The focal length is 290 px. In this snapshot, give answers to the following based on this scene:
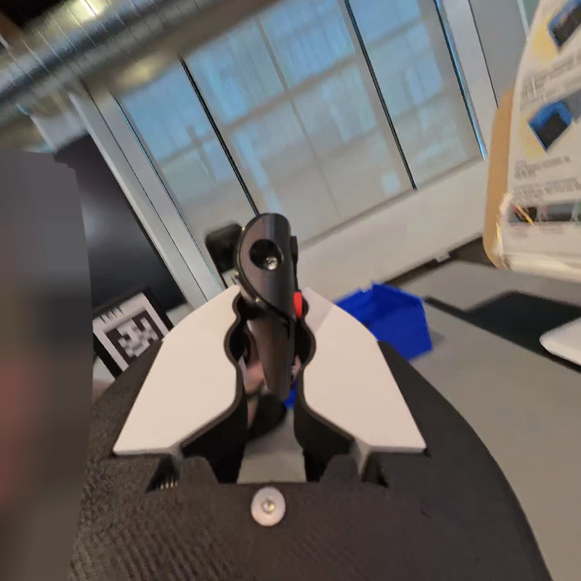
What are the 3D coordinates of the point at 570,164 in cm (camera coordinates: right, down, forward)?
(29.1, -13.1, 32.9)

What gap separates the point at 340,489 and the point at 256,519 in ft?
0.052

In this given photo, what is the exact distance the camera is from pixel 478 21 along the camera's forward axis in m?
2.747

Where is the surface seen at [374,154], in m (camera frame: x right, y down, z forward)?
(0.820, -1.339, 3.008)

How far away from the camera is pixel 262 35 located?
2.730 metres

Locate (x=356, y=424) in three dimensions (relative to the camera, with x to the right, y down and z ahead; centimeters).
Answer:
(1.5, 3.2, 6.8)

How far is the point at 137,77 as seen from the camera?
2.634 metres

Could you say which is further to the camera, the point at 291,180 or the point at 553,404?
the point at 291,180

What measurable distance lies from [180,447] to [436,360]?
0.520m

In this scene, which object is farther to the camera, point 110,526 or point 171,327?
point 171,327

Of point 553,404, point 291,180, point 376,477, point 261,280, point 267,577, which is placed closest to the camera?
point 267,577

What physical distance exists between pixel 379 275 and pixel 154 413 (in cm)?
322.8

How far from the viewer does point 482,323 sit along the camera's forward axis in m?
0.538

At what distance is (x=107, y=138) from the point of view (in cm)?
254.6

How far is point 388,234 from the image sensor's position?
307.0 cm

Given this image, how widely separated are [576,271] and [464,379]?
195 mm

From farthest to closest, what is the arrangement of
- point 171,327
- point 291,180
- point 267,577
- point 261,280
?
point 291,180, point 171,327, point 261,280, point 267,577

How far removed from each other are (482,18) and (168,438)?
389.6cm

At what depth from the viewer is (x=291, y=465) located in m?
0.418

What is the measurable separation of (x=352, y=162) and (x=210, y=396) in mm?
3269

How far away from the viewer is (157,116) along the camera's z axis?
2.762 meters

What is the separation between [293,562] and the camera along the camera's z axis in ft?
0.136
